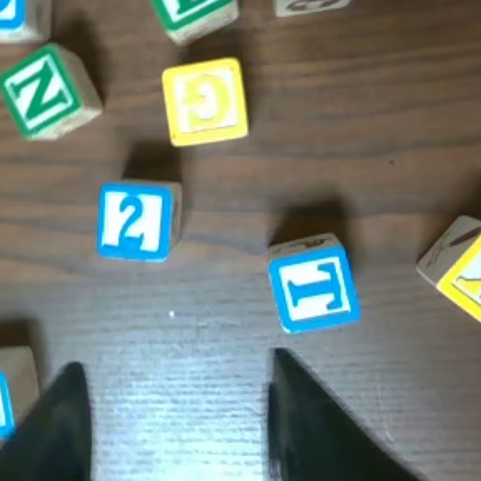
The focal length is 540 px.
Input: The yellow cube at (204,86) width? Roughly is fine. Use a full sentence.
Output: The span of the yellow cube at (204,86) from edge to edge is 0.03 meters.
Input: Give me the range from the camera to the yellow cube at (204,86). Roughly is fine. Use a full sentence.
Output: Measured from the camera, the yellow cube at (204,86) is 0.21 meters away.
